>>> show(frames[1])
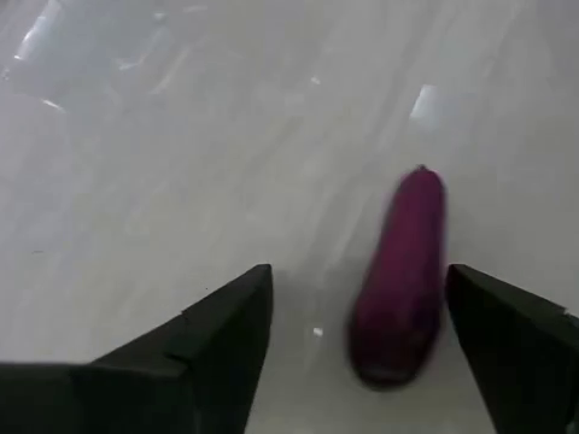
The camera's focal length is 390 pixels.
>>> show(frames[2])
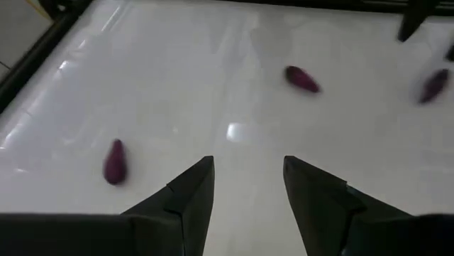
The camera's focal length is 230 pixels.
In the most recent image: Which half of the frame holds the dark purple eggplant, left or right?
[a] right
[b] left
[b]

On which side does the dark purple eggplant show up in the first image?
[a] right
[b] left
[a]

